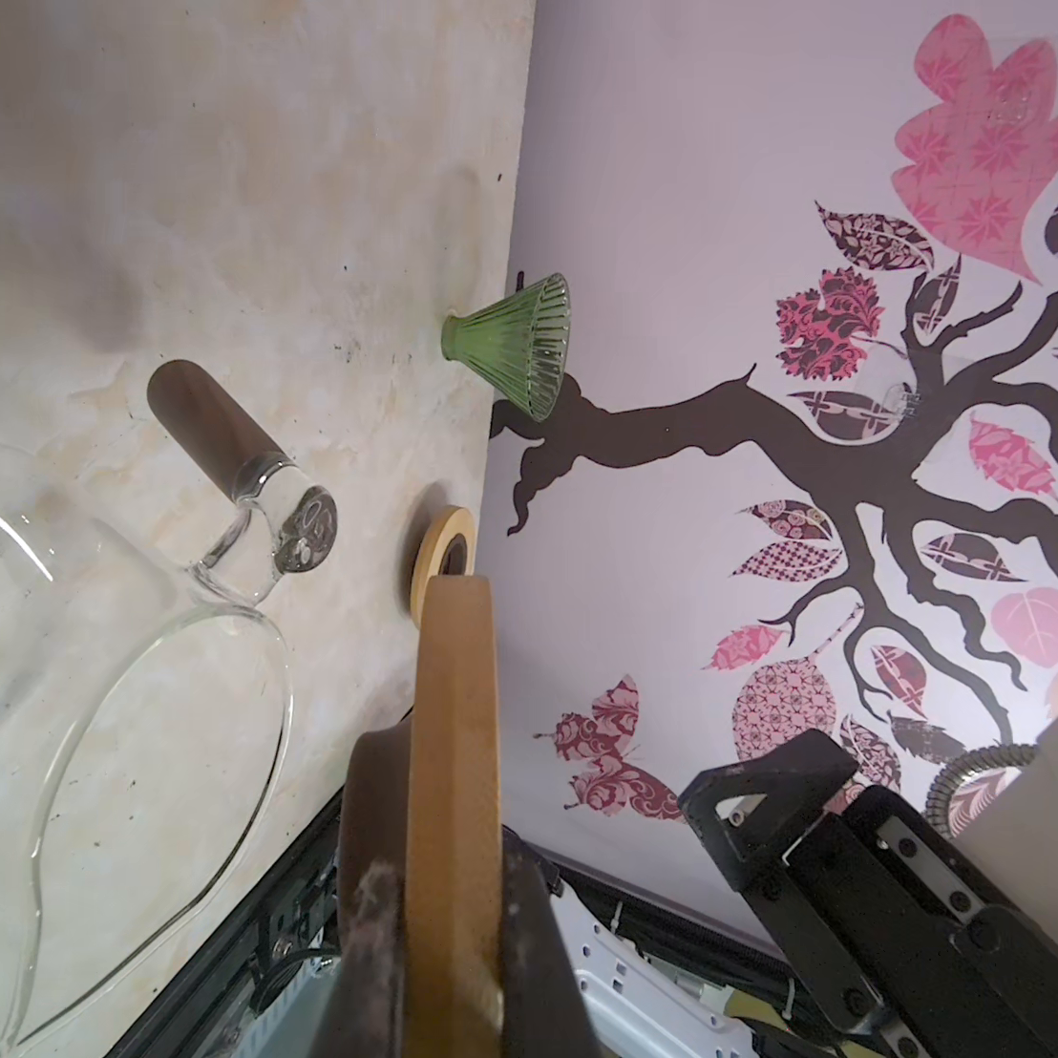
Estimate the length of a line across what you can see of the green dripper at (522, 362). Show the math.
True span ≈ 8.4 cm
Edge pixels: (498, 302), (545, 417)
Apparent span = √((545 - 498)² + (417 - 302)²) = 124 px
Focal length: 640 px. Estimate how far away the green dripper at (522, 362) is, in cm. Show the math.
Distance = focal length · true span / apparent span = 640 · 8.4 / 124 = 43.4 cm
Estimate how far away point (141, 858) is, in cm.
29.5
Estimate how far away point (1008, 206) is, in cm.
48.3
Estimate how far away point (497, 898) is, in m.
0.08
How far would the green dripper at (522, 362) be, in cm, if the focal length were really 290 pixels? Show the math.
Distance = focal length · true span / apparent span = 290 · 8.4 / 124 = 19.6 cm
